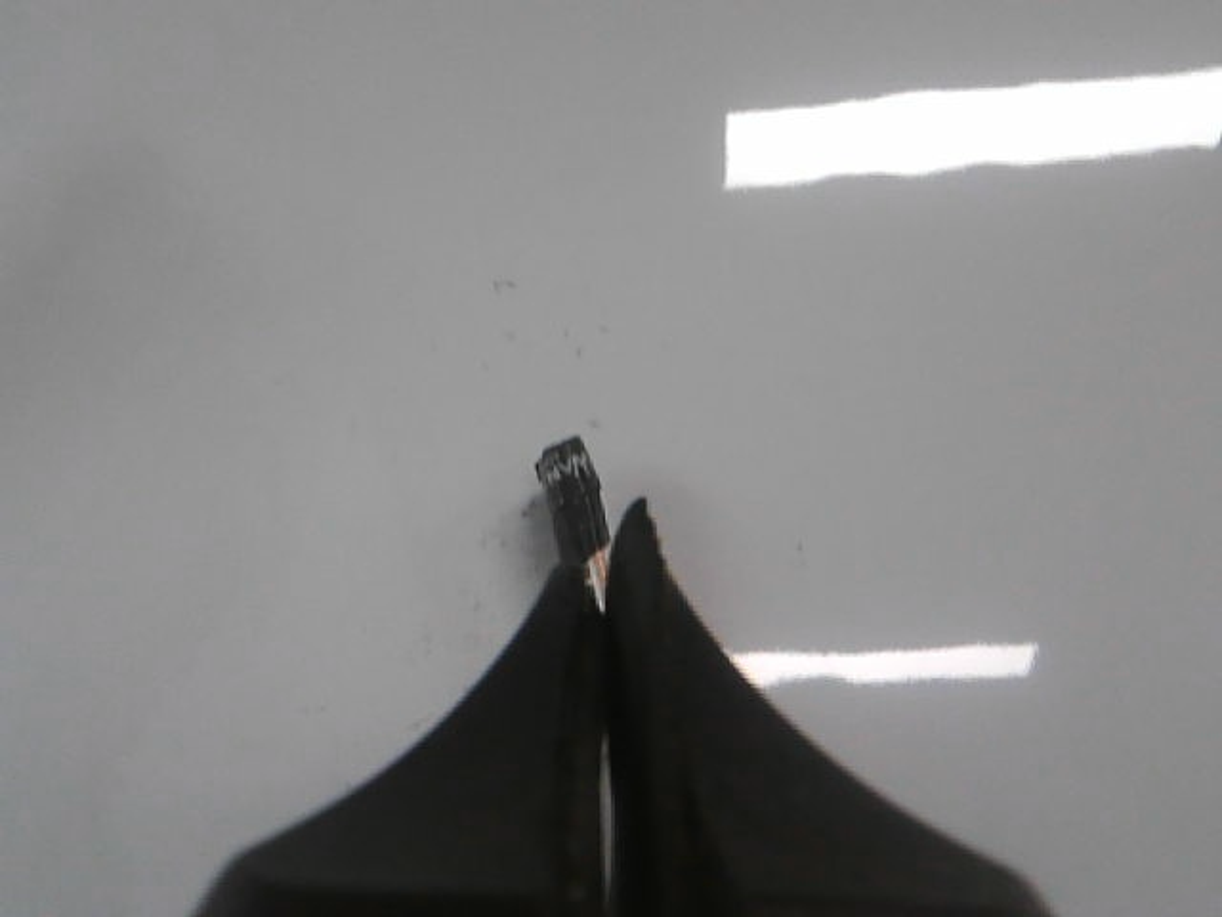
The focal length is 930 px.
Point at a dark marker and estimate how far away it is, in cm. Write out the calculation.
Pixel: (571, 501)
Edges: (557, 531), (604, 517)
Span in pixels = sqrt((604 - 557)^2 + (531 - 517)^2) = 49 px
True span: about 1.9 cm
Depth = focal length * true span / span in pixels = 930 * 1.9 / 49 = 36.1 cm
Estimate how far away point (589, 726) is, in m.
0.097
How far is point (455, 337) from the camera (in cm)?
37.8
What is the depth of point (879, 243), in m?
0.381
